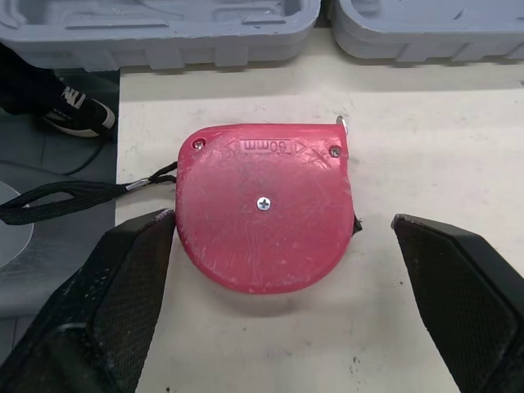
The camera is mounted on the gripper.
the red tape measure grip opening - 5.2 centimeters
